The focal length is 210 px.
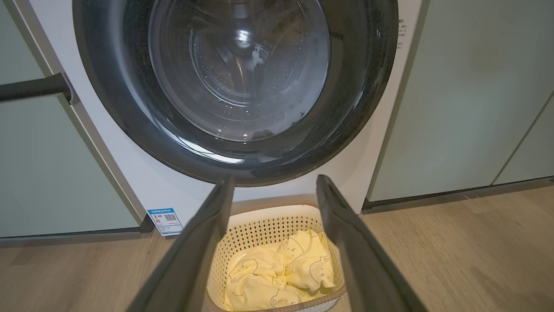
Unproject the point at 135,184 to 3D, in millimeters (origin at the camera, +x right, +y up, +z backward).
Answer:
(-331, -76, -492)

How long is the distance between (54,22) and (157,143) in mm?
235

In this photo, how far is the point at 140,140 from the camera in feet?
1.270

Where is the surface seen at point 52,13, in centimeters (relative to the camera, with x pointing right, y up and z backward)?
(-33.1, 20.5, -28.5)

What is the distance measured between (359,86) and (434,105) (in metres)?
0.210

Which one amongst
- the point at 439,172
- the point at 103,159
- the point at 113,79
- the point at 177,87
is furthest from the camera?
the point at 439,172

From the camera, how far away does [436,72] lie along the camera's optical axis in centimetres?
40.0

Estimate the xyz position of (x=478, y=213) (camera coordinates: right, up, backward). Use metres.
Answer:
(0.658, -0.200, -0.669)

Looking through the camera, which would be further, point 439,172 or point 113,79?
point 439,172

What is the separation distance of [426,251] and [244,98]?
0.632 meters

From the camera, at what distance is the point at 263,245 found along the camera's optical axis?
588mm

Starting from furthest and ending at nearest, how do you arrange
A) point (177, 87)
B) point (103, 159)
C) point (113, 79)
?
point (103, 159)
point (177, 87)
point (113, 79)

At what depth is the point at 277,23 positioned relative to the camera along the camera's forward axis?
335mm

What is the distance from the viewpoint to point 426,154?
0.529m

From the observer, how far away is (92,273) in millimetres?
581

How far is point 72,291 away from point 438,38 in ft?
3.395

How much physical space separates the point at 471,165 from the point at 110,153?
919 millimetres

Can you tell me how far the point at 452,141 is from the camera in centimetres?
51.5

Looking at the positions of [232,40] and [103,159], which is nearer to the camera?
[232,40]

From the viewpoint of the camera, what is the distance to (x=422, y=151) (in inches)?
20.60

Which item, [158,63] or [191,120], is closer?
[158,63]

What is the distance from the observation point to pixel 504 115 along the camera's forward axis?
19.12 inches

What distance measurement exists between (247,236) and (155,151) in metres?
0.319
